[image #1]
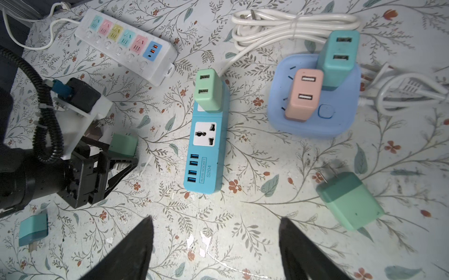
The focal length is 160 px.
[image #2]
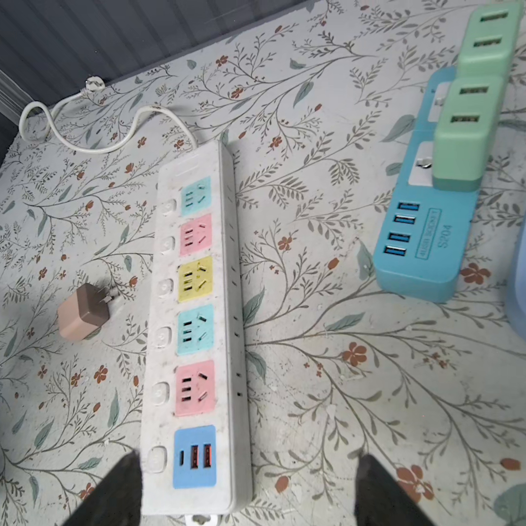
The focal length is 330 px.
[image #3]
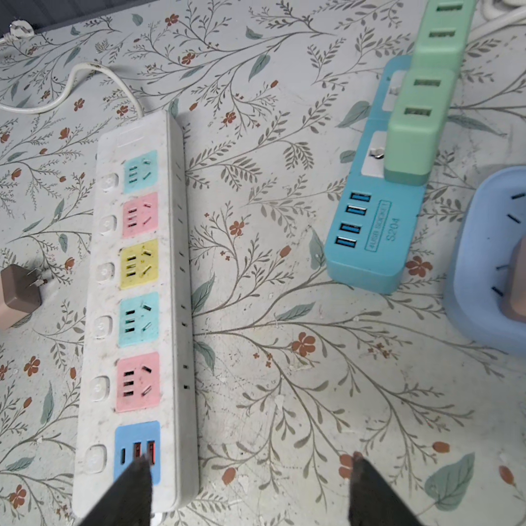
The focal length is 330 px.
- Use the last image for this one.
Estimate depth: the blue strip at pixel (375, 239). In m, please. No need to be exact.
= 0.21
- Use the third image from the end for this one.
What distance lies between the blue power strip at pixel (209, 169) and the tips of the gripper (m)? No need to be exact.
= 0.13
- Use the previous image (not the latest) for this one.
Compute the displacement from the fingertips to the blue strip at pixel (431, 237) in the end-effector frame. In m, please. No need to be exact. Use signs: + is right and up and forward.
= +0.12, +0.02, +0.13
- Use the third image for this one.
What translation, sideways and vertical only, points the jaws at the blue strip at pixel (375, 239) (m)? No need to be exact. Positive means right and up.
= +0.08, +0.02
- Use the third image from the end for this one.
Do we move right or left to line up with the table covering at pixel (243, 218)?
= right
